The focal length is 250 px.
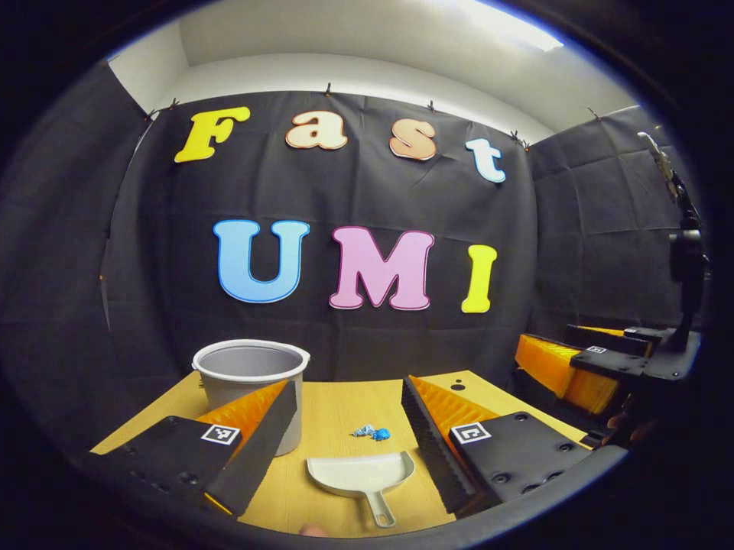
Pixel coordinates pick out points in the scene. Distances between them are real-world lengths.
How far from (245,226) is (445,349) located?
831 mm

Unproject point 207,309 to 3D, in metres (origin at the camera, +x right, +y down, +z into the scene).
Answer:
(-0.538, 0.134, 0.695)

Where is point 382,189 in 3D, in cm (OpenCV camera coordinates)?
(5.8, -33.1, 78.3)

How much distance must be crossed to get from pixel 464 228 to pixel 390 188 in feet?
1.01

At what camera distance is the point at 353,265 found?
0.76 m

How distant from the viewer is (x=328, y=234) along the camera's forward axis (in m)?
0.75

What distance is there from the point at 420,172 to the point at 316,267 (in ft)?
1.77

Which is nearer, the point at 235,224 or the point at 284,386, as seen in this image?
the point at 284,386

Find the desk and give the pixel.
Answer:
(346, 405)

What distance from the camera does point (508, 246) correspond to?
85.2 centimetres

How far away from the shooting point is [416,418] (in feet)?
0.33

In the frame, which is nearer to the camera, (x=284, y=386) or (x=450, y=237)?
(x=284, y=386)

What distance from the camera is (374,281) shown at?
2.525 feet

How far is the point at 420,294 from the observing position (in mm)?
790

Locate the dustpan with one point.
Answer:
[362,473]

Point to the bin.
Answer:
(251, 378)

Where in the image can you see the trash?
[371,431]

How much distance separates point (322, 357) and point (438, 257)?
54.1 cm

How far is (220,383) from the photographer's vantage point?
0.970ft

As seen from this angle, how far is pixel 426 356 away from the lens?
79.4cm
